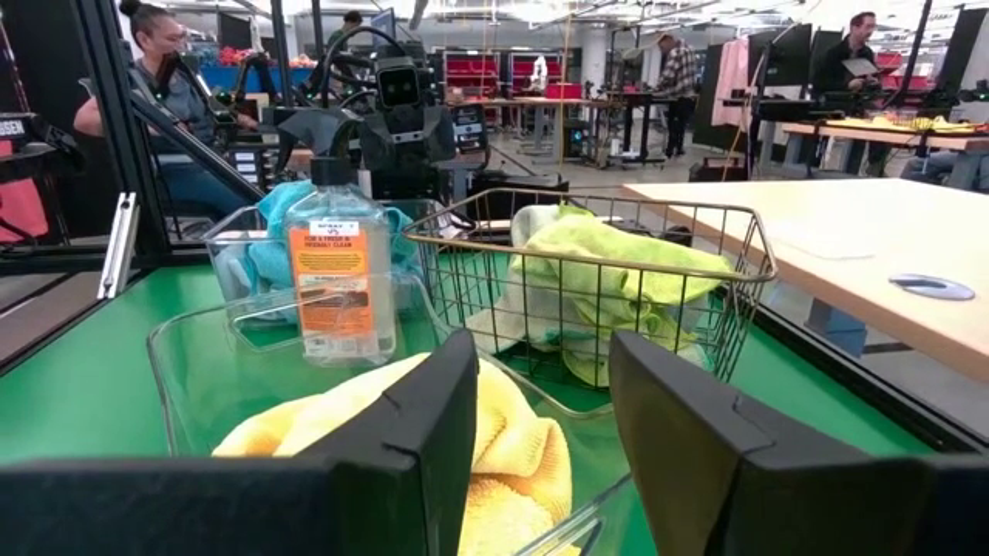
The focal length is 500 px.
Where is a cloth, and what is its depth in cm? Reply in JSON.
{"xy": [544, 317], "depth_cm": 40.0}
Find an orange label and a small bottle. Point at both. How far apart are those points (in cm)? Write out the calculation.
Orange label: pixel (328, 255), depth ≈ 41.1 cm
Small bottle: pixel (334, 221), depth ≈ 40.2 cm
Gap in the image plane ≈ 2.8 cm
Depth gap = 41.1 − 40.2 = 0.9 cm
Straight-line distance = √(gap in the image plane² + depth gap²) = √(2.8² + 0.9²) = 2.9 cm
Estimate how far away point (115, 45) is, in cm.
60.6
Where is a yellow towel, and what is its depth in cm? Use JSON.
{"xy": [519, 493], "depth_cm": 22.1}
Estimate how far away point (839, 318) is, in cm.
62.4
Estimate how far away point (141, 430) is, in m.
0.373
